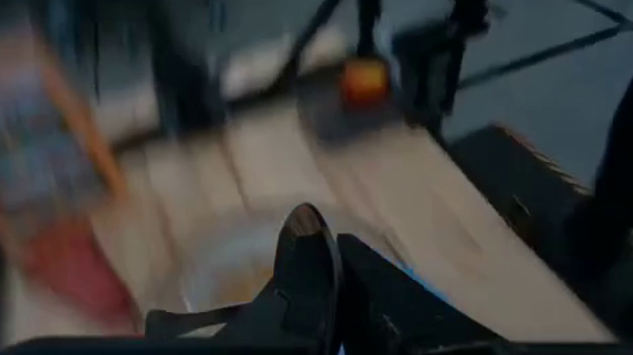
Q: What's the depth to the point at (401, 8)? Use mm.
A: 2746mm
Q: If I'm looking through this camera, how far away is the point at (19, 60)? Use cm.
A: 51.6cm
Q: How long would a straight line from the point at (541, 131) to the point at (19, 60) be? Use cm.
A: 199.7cm
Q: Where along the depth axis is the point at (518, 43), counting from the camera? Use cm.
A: 243.7cm
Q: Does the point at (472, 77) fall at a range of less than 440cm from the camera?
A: Yep
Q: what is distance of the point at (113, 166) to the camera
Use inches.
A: 26.7in
